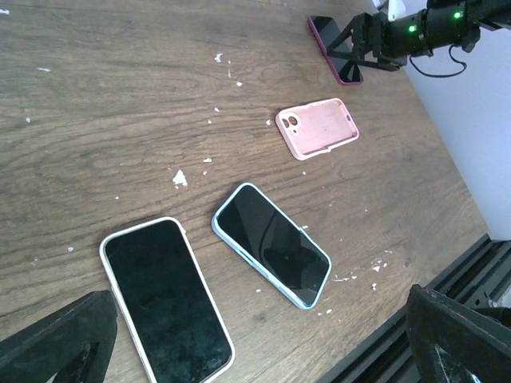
Question: If the gripper is at the image centre, which way, left or right, must it move in the image to get away from the white-rimmed phone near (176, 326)?
Answer: Right

Question: Which way, left or right, should you tell someone standing in front of the camera and facing it to turn so the white-rimmed phone is straight ahead?
Answer: Right

